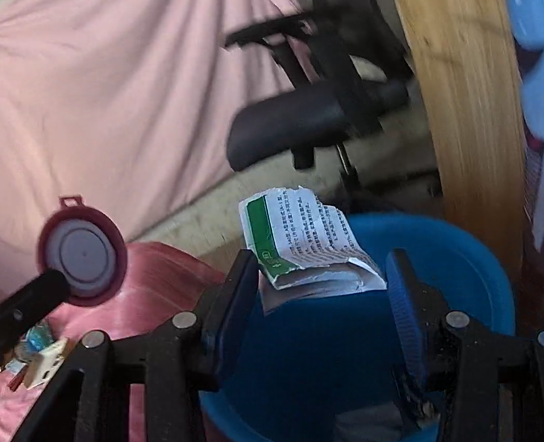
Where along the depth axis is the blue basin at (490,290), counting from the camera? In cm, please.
20.2 centimetres.

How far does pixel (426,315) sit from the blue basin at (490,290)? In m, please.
0.180 metres.

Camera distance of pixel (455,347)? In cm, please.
6.6 centimetres.

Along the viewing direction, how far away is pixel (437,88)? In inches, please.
21.0 inches.

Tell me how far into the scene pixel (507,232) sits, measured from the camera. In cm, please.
54.4 centimetres.

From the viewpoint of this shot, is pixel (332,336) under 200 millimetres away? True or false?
False.

